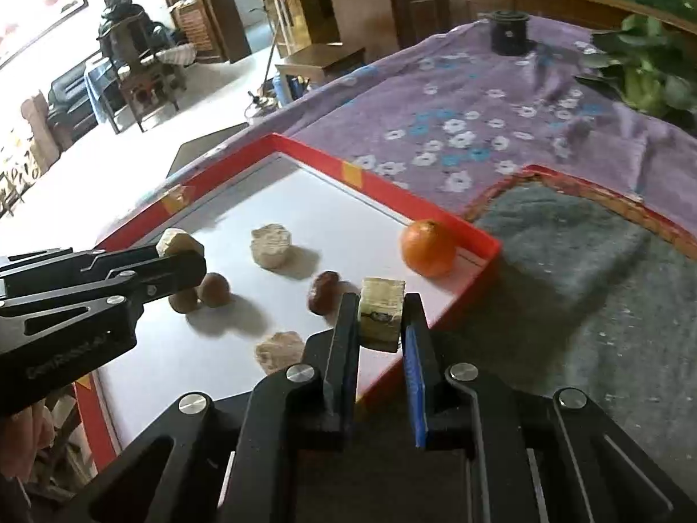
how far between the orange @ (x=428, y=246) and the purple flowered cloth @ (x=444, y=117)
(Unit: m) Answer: 0.210
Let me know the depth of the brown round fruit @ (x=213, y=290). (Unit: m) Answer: 0.204
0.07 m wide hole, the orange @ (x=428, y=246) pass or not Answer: Yep
